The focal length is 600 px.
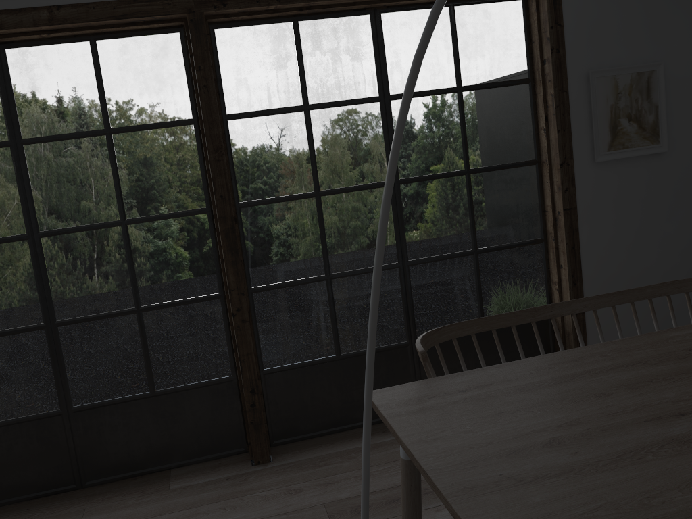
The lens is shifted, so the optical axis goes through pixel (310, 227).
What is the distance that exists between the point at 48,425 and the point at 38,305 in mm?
593

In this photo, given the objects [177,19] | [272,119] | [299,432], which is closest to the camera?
[177,19]

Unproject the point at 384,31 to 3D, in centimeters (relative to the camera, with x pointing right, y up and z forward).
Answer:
(37, 99, 300)

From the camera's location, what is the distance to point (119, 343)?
2.91 metres

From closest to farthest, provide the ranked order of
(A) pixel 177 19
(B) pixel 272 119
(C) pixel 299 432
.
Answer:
(A) pixel 177 19 → (B) pixel 272 119 → (C) pixel 299 432

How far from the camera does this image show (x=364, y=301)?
3.12 m

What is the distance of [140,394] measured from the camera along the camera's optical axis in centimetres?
295

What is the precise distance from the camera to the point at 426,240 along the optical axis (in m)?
3.15

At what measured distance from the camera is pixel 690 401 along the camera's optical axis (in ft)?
4.88

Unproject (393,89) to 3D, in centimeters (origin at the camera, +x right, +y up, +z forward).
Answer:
(42, 70, 304)

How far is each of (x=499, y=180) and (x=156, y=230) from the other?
5.92 ft

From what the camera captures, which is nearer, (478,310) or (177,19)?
(177,19)

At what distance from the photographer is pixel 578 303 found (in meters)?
2.23

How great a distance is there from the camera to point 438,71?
3075mm

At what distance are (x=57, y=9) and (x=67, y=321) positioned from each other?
1.42 metres

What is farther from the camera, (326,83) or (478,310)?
(478,310)

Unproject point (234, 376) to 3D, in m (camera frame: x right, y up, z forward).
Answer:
(-0.39, -0.75, 3.03)

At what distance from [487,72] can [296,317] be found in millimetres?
1618

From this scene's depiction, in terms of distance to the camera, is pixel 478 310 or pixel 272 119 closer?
pixel 272 119

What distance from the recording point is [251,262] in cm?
299

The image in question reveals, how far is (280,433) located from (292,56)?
1.92 meters

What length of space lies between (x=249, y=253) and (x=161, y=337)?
1.96ft

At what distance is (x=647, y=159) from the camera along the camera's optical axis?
319 cm
